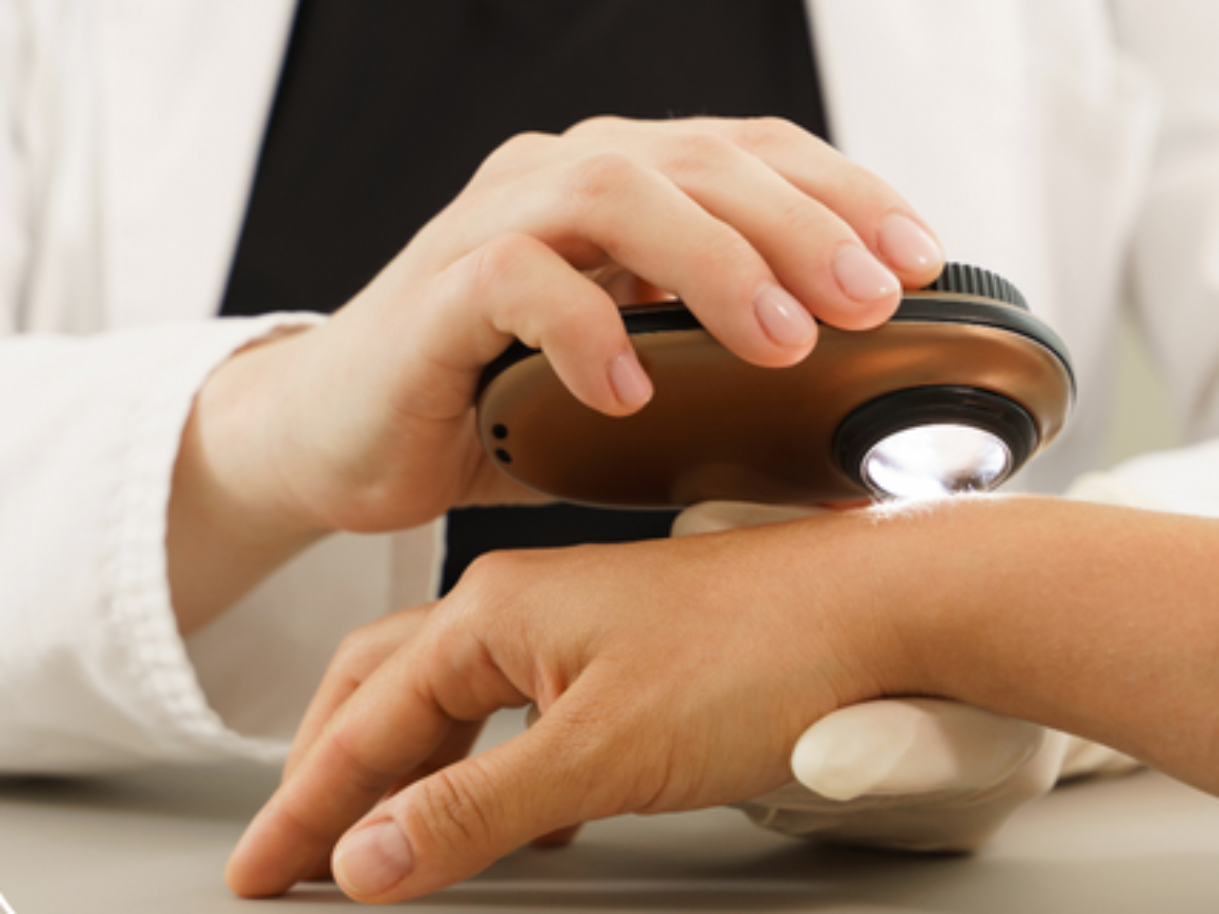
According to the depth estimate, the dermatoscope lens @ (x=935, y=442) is 35 centimeters from the camera.
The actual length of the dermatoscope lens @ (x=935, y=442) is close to 4 centimeters.
